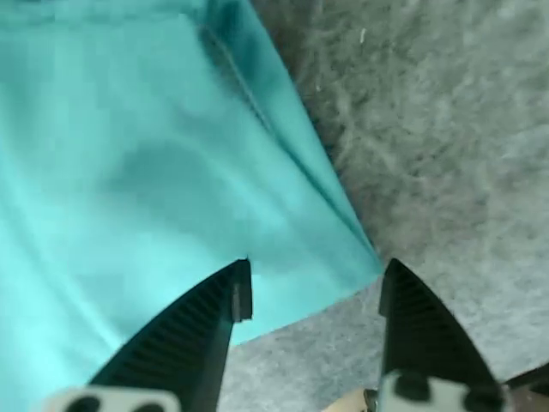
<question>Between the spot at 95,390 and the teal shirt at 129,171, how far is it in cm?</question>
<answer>Around 6.1 cm</answer>
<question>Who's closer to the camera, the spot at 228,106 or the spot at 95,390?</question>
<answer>The spot at 95,390</answer>
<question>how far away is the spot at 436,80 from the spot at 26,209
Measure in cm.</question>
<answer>Around 12.5 cm</answer>
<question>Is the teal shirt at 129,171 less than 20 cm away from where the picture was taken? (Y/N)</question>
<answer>Y</answer>
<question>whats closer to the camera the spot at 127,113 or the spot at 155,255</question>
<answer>The spot at 127,113</answer>
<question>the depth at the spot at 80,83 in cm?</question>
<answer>Around 10.0 cm</answer>
